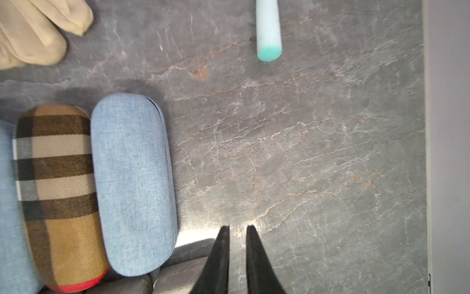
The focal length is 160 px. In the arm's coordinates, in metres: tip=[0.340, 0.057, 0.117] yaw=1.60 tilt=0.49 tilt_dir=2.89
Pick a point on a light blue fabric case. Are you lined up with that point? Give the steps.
Light blue fabric case: at (129, 139)
Spot straight below the gripper: (223, 189)
Error right in the image ≈ -0.089 m
Error up in the image ≈ 0.053 m
Image right, in the arm's axes = (cos(yaw), sin(yaw)) = (cos(1.60), sin(1.60)) = (-0.029, 1.000)
Image up, in the arm's axes = (-sin(yaw), cos(yaw)) = (-1.000, -0.029)
Move = error right × image right + error up × image up = -0.089 × (-0.029, 1.000) + 0.053 × (-1.000, -0.029) = (-0.050, -0.091) m
Goal = tip + move = (0.340, 0.057) + (-0.050, -0.091) = (0.290, -0.034) m
Distance to move = √((-0.050)² + (-0.091)²) = 0.104 m
Lined up (within 0.02 m)? 0.104 ≥ 0.02, so no
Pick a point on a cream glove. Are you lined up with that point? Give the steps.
Cream glove: at (41, 52)
Spot straight below the gripper: (223, 189)
Error right in the image ≈ -0.174 m
Error up in the image ≈ 0.128 m
Image right, in the arm's axes = (cos(yaw), sin(yaw)) = (cos(1.60), sin(1.60)) = (-0.029, 1.000)
Image up, in the arm's axes = (-sin(yaw), cos(yaw)) = (-1.000, -0.029)
Move = error right × image right + error up × image up = -0.174 × (-0.029, 1.000) + 0.128 × (-1.000, -0.029) = (-0.123, -0.178) m
Goal = tip + move = (0.340, 0.057) + (-0.123, -0.178) = (0.217, -0.121) m
Distance to move = √((-0.123)² + (-0.178)²) = 0.216 m
Lined up (within 0.02 m)? 0.216 ≥ 0.02, so no
